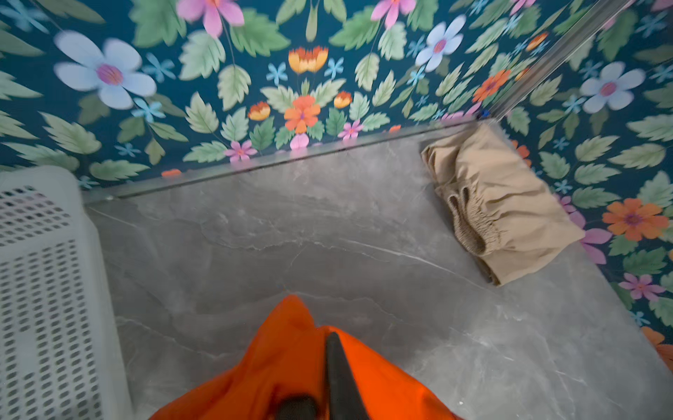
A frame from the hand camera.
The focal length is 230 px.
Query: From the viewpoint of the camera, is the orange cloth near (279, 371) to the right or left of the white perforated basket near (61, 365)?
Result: Right.
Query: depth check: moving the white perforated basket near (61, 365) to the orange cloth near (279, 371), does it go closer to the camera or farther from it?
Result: Closer.
